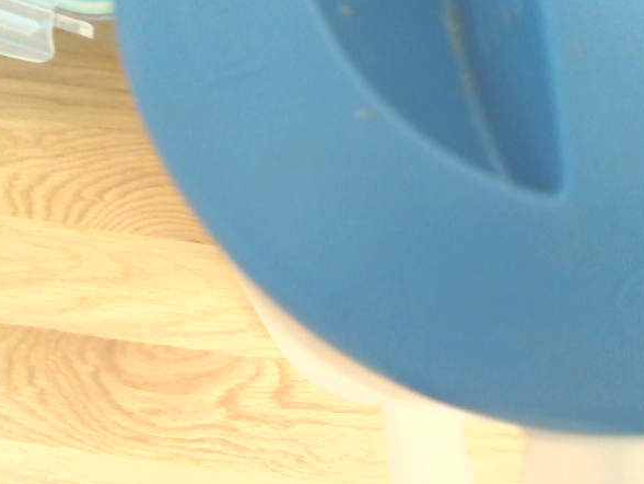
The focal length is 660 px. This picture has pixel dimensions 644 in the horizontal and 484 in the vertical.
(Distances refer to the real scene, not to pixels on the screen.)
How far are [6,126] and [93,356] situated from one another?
0.411 ft

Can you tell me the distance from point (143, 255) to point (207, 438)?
0.304ft

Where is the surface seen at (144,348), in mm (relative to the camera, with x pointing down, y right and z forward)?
(51, -84, 317)

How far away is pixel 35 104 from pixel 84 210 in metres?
0.06

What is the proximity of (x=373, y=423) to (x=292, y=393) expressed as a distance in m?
0.04

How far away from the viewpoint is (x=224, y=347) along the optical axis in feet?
1.05

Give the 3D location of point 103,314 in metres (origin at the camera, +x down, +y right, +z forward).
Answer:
(0.035, -0.105, 0.320)

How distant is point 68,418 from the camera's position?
30.9 cm

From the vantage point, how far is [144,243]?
328mm

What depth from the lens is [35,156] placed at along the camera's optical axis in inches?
13.18

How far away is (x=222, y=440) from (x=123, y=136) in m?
0.16

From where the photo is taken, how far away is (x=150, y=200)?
33.3 cm

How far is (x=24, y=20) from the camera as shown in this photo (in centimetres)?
33.8

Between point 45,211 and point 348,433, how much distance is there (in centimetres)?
18.2

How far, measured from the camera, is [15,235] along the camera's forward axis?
326mm

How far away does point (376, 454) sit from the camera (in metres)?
0.31

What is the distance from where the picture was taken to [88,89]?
34.4 centimetres

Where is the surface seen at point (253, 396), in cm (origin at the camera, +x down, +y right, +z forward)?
(7.3, -3.3, 31.5)
